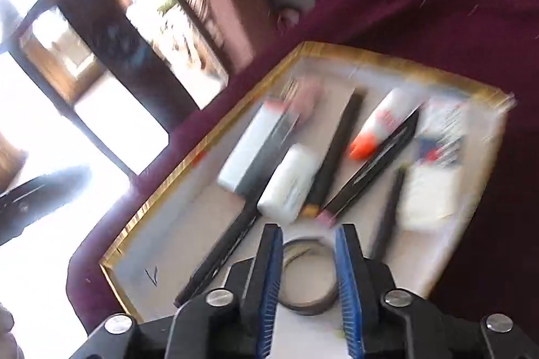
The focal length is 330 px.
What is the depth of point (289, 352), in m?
0.205
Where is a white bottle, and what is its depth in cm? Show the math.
Pixel: (286, 193)
Endpoints: (272, 175), (307, 193)
Size in pixels = √((307 - 272)² + (193 - 175)²) = 39 px
Actual size ≈ 3.2 cm
Depth = focal length × actual size / size in pixels = 330 × 3.2 / 39 = 27.1 cm
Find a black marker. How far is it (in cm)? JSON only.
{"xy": [388, 151], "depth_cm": 27.6}
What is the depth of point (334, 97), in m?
0.341
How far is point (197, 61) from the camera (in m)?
1.785
